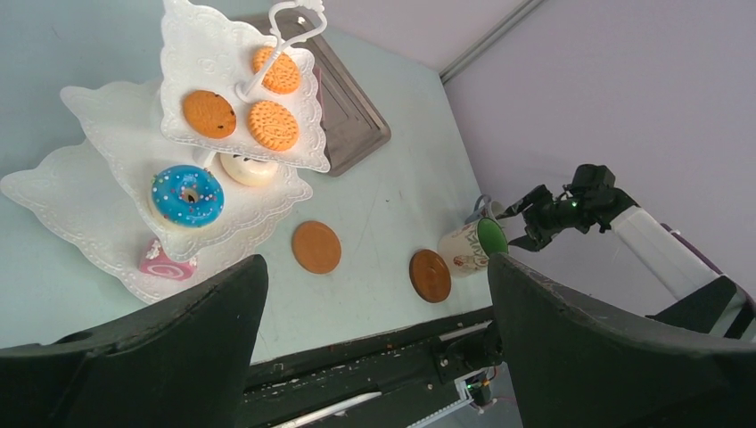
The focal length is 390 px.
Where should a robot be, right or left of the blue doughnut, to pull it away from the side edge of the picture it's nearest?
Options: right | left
right
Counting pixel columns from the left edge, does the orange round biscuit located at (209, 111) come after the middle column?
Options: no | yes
no
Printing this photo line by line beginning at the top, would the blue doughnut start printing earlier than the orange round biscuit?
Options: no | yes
no
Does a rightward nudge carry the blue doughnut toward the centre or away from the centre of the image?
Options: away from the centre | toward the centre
toward the centre
